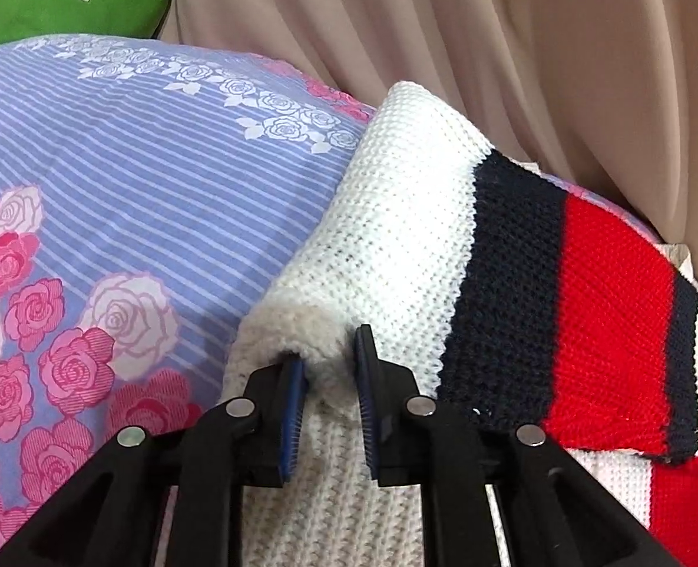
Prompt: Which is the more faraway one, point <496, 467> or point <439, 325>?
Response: Point <439, 325>

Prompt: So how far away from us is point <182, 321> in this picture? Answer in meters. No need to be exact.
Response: ~0.12m

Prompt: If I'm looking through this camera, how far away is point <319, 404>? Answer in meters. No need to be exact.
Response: ~0.11m

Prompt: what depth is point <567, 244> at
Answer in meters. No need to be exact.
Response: ~0.17m

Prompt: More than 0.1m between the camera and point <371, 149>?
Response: Yes

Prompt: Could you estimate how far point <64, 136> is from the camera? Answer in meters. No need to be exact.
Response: ~0.15m

